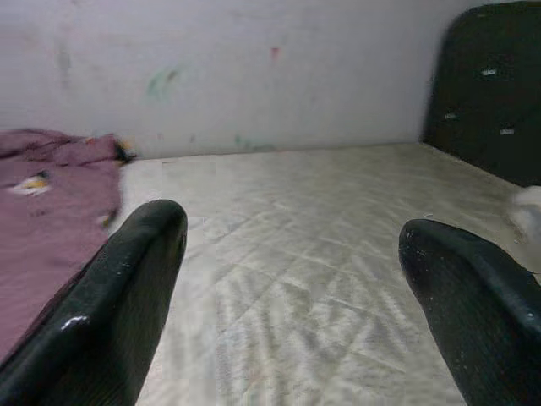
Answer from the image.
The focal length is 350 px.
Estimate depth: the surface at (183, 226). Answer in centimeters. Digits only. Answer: 10.1
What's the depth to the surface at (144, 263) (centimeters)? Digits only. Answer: 7.1
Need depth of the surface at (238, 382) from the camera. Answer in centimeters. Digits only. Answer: 48.3
